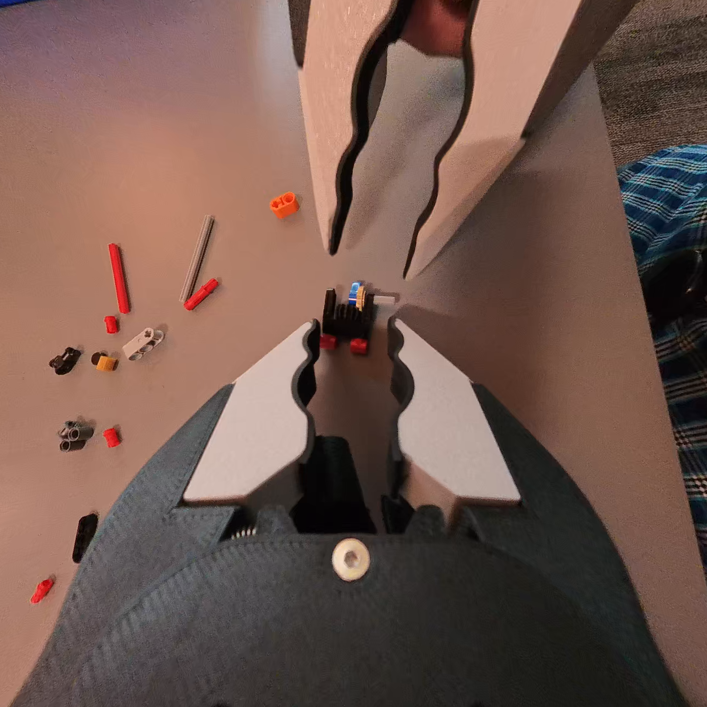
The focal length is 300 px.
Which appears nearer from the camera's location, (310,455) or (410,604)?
(410,604)

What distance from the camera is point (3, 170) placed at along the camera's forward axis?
0.716ft

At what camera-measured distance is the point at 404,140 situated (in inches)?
6.69

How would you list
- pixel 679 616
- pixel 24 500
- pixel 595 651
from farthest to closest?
pixel 24 500
pixel 679 616
pixel 595 651

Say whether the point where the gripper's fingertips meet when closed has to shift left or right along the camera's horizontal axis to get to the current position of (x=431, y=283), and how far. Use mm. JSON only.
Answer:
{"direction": "right", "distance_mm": 41}

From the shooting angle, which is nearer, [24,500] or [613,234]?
[613,234]

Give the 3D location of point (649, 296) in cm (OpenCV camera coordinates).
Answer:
(14.2, -2.7, 14.2)

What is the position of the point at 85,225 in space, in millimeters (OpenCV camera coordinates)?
(-179, -85, 198)

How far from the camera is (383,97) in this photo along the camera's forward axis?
0.579 ft

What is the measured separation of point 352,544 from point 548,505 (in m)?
0.04

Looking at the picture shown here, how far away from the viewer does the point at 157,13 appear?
8.61 inches

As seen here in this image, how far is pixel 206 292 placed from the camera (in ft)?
0.56

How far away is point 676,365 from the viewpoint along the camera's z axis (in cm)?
13.6

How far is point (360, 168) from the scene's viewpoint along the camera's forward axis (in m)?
0.17

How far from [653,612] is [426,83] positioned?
27.7 centimetres

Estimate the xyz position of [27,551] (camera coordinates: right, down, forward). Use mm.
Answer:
(-183, 111, 166)

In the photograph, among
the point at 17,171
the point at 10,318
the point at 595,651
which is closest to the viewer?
the point at 595,651

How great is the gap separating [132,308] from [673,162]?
39.9 cm

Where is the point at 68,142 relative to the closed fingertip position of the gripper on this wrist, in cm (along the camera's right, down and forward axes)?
(-20.4, -13.5, 6.0)

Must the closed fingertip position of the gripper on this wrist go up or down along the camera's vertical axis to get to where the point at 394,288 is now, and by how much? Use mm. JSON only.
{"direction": "up", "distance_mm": 19}

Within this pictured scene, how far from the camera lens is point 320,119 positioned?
0.10m

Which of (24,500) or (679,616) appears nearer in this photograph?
(679,616)

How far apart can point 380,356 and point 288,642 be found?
0.12 m

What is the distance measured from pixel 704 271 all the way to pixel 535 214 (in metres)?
0.07

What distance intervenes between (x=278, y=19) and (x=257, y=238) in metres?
0.16

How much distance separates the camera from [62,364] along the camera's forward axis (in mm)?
174

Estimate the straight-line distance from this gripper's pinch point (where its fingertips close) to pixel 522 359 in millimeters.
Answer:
83
